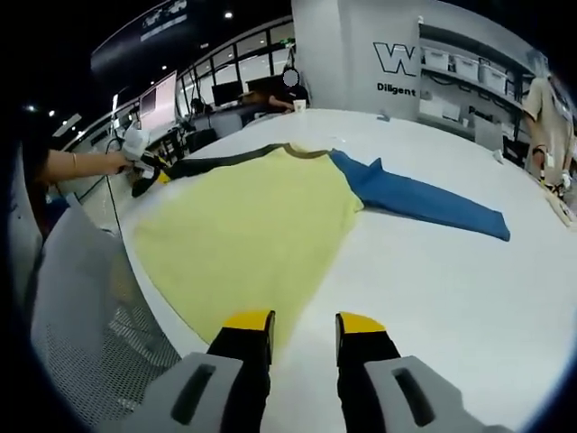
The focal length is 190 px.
Input: Estimate the distance from the camera to the spot at pixel x=208, y=250. Give it in mm. Roughly is fine.
Output: Roughly 240 mm
Input: Estimate how far the spot at pixel x=178, y=170 lies from the spot at pixel x=208, y=250 in the physical scene. Give it in mm. Roughly is fine.
Output: Roughly 358 mm
Input: From where the camera is, is the spot at pixel x=196, y=218 the more distant one compared to the spot at pixel x=216, y=168?
Output: No
Input: Does the spot at pixel x=159, y=179 sit beyond the 200 mm mark from the camera?
Output: Yes
Input: Which is farther away in this picture, the spot at pixel x=334, y=66 or the spot at pixel x=455, y=267?
Output: The spot at pixel x=334, y=66
Input: For this image, is the spot at pixel x=178, y=170 less than 1100 mm away from the camera?
Output: Yes
Input: How far is the spot at pixel x=216, y=168 away from the spot at pixel x=196, y=218? Give it in mm. Roughly is fine.
Output: Roughly 194 mm
Input: Any idea how far the spot at pixel x=334, y=66 is from the spot at pixel x=455, y=267? Give it in mm. Roughly is fine.
Output: Roughly 2672 mm
